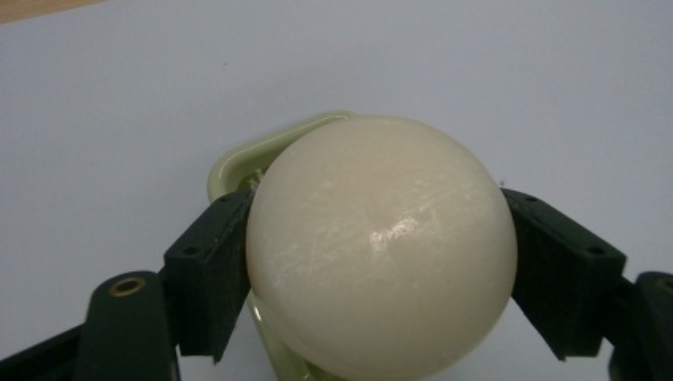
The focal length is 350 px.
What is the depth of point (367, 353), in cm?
7.0
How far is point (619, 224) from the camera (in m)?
0.185
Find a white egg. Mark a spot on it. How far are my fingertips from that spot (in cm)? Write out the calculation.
Where the fingertips would meet: at (366, 213), depth ≈ 11.4 cm
White egg: at (381, 238), depth ≈ 7.3 cm
Ahead = object depth - fingertip depth = 7.3 - 11.4 = -4.1 cm
Right of the fingertips ≈ 0.0 cm
Down from the fingertips ≈ 0.3 cm
Total distance = √(ahead² + right² + down²) = √((-4.1)² + 0.0² + 0.3²) = 4.1 cm
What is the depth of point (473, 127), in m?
0.209
